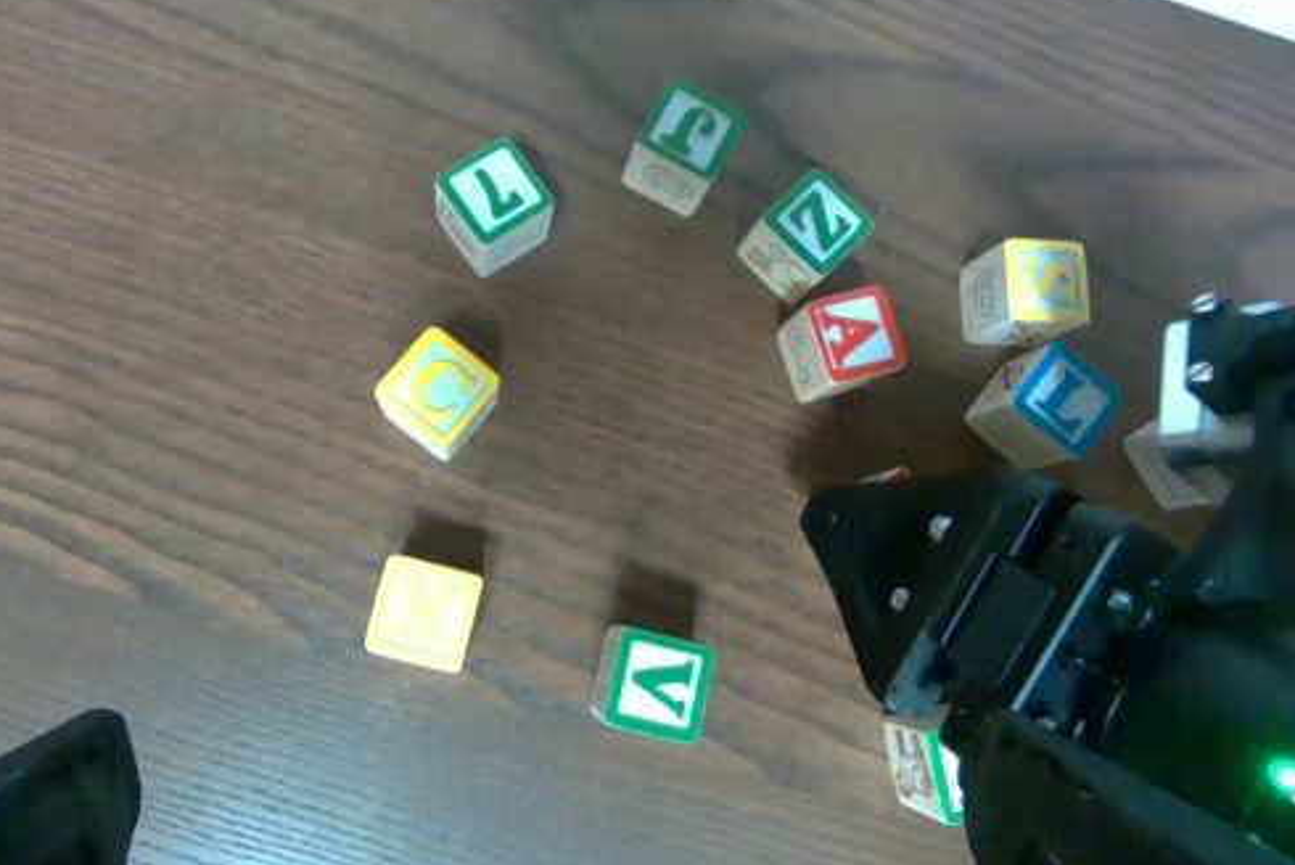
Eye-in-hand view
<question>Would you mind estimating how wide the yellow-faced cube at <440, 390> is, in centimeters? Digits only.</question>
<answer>3.3</answer>
